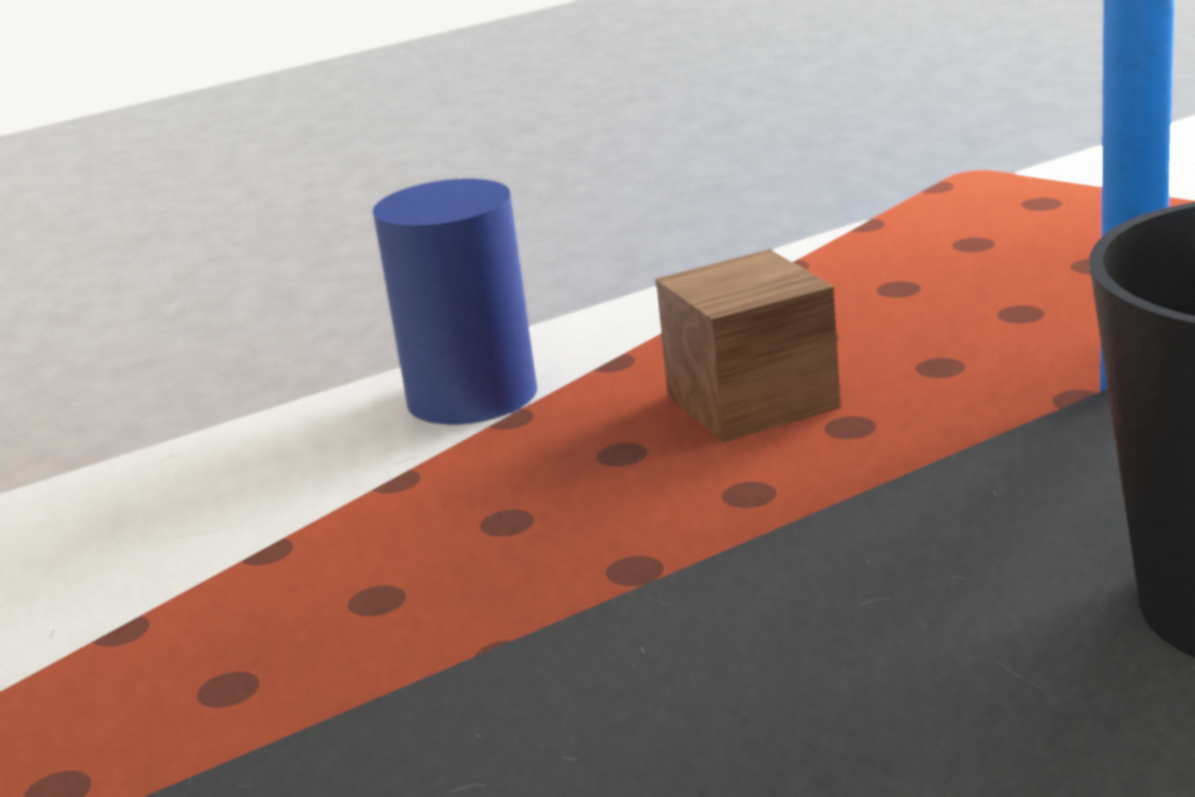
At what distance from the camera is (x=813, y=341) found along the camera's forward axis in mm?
552

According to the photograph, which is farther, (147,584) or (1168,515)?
(147,584)

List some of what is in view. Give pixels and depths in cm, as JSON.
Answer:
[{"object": "cylinder", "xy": [456, 300], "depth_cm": 57.1}]

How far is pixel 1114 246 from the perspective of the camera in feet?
1.332

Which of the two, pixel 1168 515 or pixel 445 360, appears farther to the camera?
pixel 445 360

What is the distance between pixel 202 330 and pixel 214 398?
0.328 meters

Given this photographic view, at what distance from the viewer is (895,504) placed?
488 millimetres

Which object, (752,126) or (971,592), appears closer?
(971,592)

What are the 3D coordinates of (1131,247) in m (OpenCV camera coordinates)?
(0.126, -0.035, 0.413)

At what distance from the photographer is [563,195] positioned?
3.695 m

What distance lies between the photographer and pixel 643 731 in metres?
0.405

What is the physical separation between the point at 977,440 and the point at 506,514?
14.5cm

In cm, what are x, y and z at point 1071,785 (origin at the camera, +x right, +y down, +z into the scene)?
(10.0, 8.2, 37.1)

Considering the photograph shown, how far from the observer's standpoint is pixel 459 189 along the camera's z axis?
589 millimetres

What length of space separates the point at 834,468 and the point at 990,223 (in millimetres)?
213

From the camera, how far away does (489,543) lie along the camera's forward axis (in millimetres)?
511

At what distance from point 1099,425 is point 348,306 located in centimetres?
280.2

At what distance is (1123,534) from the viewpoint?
460 mm
